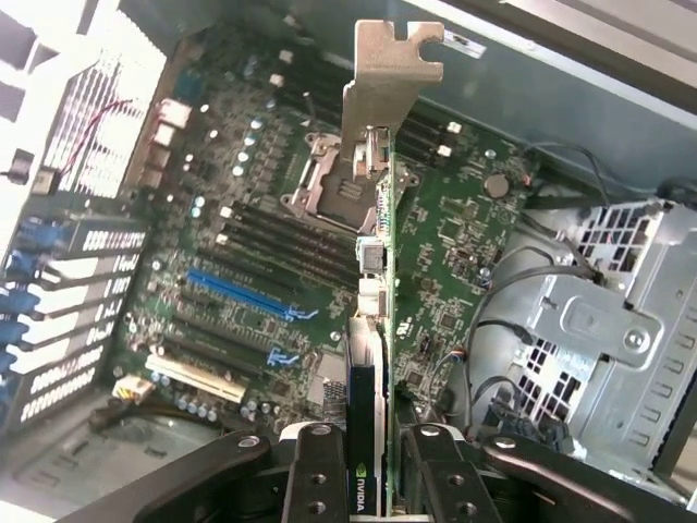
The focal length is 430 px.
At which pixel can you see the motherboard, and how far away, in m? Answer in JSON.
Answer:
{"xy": [252, 228], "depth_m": 0.362}

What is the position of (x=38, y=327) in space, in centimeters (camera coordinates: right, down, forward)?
(-19.0, 3.7, 26.1)

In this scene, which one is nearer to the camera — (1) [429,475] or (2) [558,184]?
(1) [429,475]

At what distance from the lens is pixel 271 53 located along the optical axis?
0.353 m

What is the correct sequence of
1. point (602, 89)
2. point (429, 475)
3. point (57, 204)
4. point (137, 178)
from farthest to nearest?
point (137, 178) → point (57, 204) → point (602, 89) → point (429, 475)

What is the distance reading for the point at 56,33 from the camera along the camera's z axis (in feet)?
1.213

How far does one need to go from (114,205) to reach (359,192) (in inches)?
7.61

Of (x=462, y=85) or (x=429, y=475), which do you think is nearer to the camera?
(x=429, y=475)

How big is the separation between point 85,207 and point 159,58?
121 millimetres

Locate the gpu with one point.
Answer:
[373,327]

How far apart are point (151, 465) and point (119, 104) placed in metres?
0.252

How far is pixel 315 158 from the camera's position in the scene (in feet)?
1.177

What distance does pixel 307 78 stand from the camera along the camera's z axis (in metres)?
0.355

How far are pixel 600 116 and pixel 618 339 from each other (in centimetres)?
15.2

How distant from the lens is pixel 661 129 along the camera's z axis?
243 millimetres

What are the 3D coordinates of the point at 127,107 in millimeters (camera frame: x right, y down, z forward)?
(-152, -110, 294)

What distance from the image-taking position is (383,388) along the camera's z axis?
0.420 feet

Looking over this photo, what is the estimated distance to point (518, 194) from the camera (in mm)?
368

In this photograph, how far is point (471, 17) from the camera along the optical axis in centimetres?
21.3
